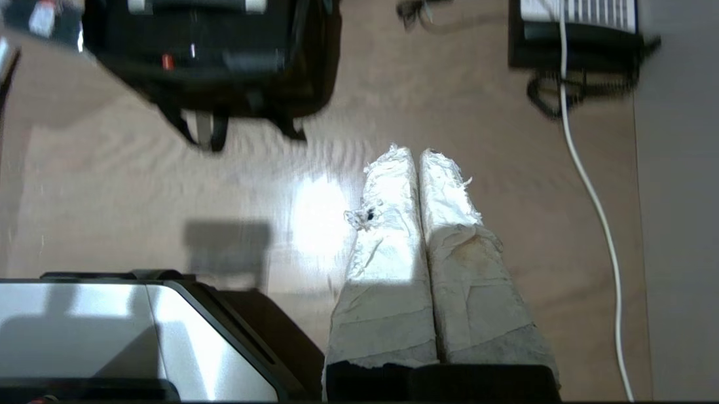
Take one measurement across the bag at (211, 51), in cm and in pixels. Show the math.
True size ≈ 33.4 cm
Edges: (90, 51), (327, 51)
Size in the image = 327 - 90 = 237 px
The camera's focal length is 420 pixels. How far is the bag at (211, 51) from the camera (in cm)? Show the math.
Distance from the camera = focal length · true size / size in the image = 420 · 33.4 / 237 = 59.2 cm
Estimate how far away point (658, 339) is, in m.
0.647
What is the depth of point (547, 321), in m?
0.674
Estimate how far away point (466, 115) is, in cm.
72.9
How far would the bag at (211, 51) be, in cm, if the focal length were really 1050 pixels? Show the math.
Distance from the camera = focal length · true size / size in the image = 1050 · 33.4 / 237 = 148.0 cm
